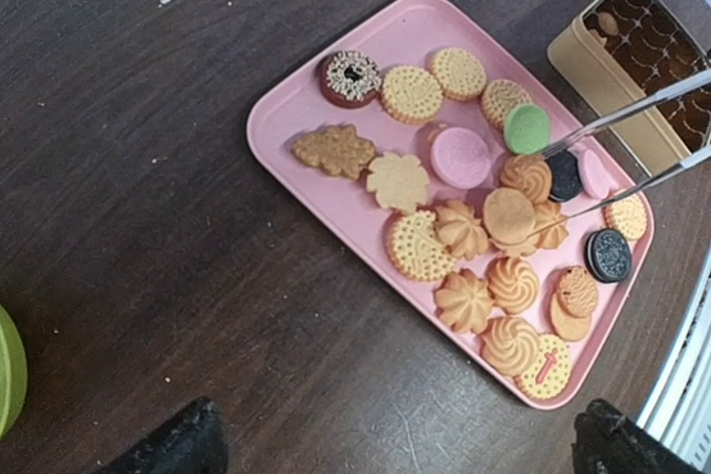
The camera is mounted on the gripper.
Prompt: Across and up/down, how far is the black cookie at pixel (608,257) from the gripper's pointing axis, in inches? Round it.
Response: In the end effector's frame, pointing the fingers straight at the black cookie at pixel (608,257) calls for a shift of 7 inches right and 3 inches down.

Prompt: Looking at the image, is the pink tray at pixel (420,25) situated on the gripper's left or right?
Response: Pretty sure it's right.

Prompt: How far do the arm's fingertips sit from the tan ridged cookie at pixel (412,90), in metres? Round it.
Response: Distance is 0.26 metres.

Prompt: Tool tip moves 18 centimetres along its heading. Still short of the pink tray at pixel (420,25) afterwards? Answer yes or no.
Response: Yes.

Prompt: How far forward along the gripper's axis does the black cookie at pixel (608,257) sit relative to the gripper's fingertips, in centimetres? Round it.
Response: The black cookie at pixel (608,257) is 21 centimetres ahead.

